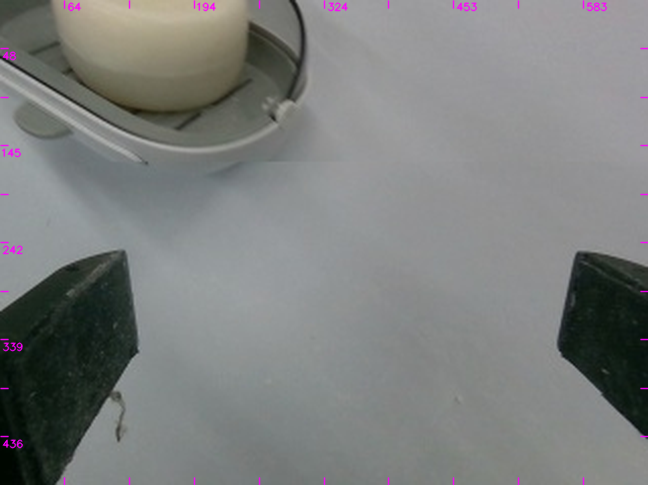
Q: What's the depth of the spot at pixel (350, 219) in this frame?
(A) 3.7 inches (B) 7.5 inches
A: B
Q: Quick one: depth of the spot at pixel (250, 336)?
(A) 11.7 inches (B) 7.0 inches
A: B
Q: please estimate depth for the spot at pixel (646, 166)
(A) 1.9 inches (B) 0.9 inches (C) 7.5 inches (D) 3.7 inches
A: C
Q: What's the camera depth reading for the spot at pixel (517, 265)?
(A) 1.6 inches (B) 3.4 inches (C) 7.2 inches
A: C
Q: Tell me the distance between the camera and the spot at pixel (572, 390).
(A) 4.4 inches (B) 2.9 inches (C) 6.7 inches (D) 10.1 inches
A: C
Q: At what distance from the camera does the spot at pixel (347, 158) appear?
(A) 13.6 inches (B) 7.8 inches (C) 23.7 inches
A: B
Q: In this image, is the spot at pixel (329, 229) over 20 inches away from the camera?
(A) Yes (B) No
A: B
